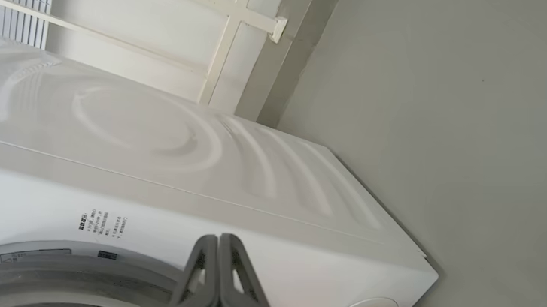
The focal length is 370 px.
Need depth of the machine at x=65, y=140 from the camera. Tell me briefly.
The camera depth at the machine at x=65, y=140 is 43.2cm.
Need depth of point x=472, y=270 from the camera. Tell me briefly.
The camera depth at point x=472, y=270 is 55.6cm.
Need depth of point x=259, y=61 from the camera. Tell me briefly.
The camera depth at point x=259, y=61 is 143.8cm.
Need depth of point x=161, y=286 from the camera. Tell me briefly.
The camera depth at point x=161, y=286 is 38.9cm.
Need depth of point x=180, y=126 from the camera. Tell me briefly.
The camera depth at point x=180, y=126 is 66.8cm.
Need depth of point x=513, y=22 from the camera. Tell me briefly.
The camera depth at point x=513, y=22 is 65.3cm.
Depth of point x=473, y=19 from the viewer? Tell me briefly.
The distance from the camera to point x=473, y=19 is 72.9cm.
